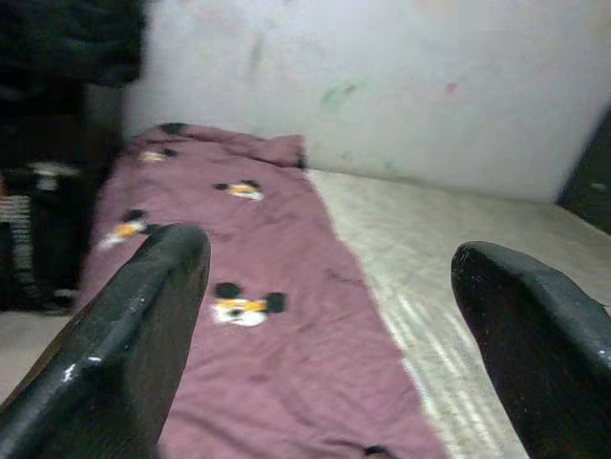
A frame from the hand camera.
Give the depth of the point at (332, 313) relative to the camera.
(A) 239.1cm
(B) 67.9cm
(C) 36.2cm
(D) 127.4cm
B

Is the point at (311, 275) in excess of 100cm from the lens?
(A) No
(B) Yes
A

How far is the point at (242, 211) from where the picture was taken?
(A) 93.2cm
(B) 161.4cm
A

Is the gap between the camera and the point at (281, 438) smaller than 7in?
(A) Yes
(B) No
B

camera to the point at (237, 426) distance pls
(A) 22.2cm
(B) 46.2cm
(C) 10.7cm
B

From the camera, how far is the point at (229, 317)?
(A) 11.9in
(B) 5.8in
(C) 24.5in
C

